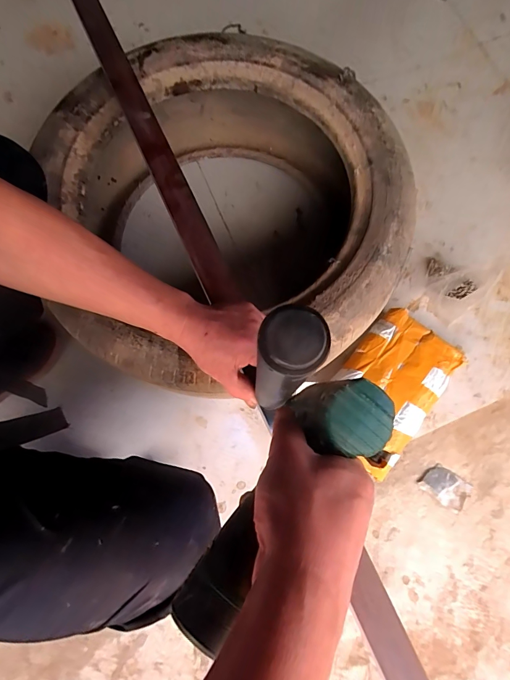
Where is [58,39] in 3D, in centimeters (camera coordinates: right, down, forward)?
(-47.7, -72.8, 87.4)

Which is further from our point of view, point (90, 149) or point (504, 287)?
point (504, 287)

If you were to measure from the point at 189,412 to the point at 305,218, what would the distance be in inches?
18.60

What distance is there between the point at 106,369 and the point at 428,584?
770 mm

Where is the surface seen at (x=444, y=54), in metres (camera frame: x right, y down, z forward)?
(0.488, -0.733, 0.926)

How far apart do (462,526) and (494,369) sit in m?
0.332

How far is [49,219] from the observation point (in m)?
0.319

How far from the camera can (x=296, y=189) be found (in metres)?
0.789

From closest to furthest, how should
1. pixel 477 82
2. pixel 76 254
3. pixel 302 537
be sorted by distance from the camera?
pixel 302 537 < pixel 76 254 < pixel 477 82

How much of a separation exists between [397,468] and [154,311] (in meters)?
0.641

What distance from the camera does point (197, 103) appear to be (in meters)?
0.756

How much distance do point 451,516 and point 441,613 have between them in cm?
18.3

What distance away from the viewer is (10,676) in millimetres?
674

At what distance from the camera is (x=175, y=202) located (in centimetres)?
48.7

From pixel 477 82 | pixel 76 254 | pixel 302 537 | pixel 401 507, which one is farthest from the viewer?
pixel 477 82

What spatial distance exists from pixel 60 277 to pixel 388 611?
46.4 centimetres

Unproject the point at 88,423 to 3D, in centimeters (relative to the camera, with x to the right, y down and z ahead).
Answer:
(-30.7, 15.4, 66.5)

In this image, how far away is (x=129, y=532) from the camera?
0.332 meters

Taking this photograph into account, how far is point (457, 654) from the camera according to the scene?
0.705 m

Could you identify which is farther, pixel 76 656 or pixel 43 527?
pixel 76 656

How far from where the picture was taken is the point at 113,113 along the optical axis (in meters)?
0.595

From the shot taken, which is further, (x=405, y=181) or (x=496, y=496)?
(x=496, y=496)

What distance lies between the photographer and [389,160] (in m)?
0.543
